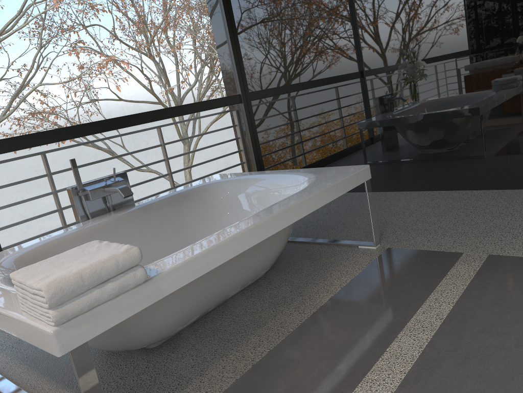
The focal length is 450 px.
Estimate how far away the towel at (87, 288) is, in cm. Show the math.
Opposite edges: (19, 304), (142, 256)
Actual span ≈ 42.5 cm
Span in pixels = √((142 - 19)² + (304 - 256)²) = 132 px
Depth = focal length · actual span / span in pixels = 450 · 42.5 / 132 = 144.9 cm
